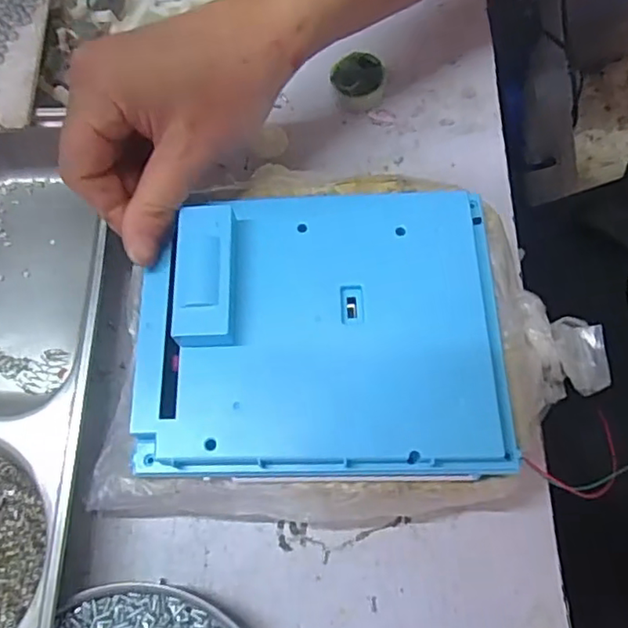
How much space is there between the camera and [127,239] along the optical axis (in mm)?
249

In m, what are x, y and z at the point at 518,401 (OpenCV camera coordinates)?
(0.089, 0.038, 0.263)

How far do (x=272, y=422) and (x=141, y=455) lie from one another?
60mm

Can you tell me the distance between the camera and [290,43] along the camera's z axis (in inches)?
9.45

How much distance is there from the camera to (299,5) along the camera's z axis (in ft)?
0.793

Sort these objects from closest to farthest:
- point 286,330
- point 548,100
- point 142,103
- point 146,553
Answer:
1. point 142,103
2. point 286,330
3. point 146,553
4. point 548,100

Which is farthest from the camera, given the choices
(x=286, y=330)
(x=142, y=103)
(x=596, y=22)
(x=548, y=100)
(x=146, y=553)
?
(x=596, y=22)

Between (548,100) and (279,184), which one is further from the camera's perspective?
(548,100)

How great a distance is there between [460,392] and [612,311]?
0.174m

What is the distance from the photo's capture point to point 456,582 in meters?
0.276

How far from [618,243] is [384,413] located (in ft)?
0.717

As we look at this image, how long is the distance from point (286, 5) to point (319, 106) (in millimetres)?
113

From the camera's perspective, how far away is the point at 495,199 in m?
0.336

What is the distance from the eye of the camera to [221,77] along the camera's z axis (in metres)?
0.229

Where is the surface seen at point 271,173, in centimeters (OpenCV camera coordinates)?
(-2.2, -7.3, 29.7)

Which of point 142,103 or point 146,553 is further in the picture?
point 146,553

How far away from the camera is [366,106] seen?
0.353 meters

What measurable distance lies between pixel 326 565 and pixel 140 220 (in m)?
0.180

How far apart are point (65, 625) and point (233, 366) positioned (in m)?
0.132

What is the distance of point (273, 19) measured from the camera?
23.9 centimetres

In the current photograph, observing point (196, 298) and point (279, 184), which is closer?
point (196, 298)

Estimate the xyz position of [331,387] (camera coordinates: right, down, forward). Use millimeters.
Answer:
(7, 30, 243)

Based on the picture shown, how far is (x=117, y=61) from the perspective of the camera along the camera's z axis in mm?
219
